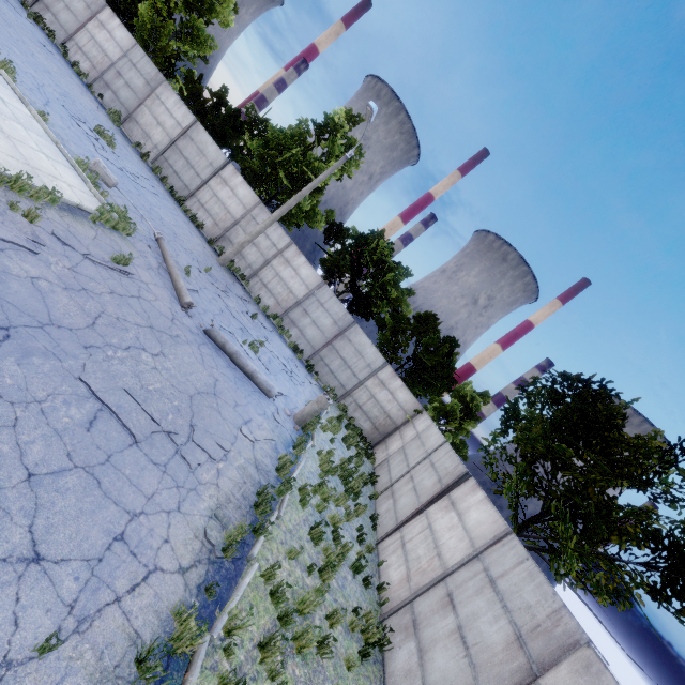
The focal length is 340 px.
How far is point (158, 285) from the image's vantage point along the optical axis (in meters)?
10.0

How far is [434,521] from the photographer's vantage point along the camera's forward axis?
32.6 feet

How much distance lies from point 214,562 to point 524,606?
5.44m

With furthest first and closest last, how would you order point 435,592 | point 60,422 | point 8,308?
point 435,592 → point 8,308 → point 60,422

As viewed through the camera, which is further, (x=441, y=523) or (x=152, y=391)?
(x=441, y=523)

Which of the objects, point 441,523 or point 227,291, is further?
point 227,291

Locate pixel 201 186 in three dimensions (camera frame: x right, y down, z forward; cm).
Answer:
(-805, -891, 1959)

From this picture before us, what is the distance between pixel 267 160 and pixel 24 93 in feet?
36.7

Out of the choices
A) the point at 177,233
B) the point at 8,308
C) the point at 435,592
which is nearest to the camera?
the point at 8,308

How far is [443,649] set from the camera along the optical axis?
6.43 metres

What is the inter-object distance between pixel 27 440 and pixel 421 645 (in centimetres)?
769

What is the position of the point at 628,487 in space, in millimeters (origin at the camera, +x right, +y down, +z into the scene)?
(7406, 3751, 8859)

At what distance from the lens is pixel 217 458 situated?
270 inches

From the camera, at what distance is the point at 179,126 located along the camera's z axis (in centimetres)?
1941

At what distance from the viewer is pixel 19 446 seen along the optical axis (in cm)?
395

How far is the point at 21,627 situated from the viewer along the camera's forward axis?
9.83 ft

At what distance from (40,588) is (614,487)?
451 inches

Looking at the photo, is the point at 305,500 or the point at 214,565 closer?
the point at 214,565

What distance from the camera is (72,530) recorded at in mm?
3834

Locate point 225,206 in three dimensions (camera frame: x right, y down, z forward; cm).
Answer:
(-670, -780, 1958)

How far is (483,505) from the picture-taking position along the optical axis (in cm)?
909

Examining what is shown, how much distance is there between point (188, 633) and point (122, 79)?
26606 mm

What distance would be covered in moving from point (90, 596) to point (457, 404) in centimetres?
1792
